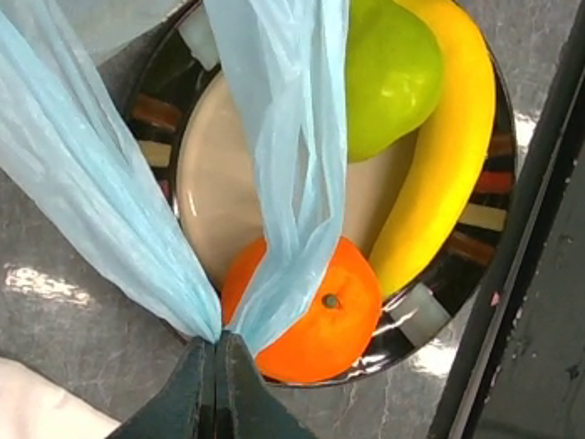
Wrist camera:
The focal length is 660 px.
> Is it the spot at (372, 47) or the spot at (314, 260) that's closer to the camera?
the spot at (314, 260)
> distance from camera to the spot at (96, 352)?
33.5 cm
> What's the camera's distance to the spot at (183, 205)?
32.6 cm
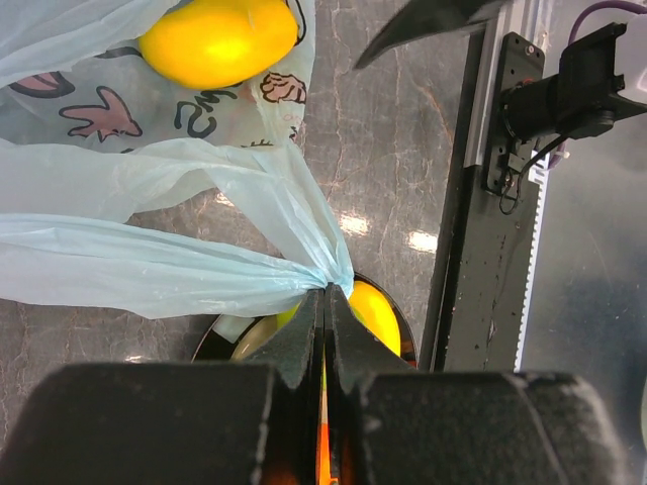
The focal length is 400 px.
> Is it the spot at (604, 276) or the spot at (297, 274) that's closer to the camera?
the spot at (297, 274)
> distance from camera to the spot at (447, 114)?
44.3 cm
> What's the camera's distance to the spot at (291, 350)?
8.6 cm
